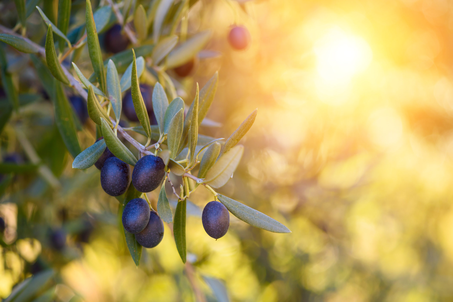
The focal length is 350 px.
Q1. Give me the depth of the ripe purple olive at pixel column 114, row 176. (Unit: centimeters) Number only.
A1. 18.3

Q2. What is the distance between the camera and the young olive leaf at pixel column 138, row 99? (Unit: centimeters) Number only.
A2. 18.6

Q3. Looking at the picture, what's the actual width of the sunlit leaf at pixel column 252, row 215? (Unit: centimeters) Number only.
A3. 0.8

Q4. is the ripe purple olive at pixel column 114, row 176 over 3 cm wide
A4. nope

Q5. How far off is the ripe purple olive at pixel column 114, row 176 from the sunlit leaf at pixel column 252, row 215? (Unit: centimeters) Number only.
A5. 7.6

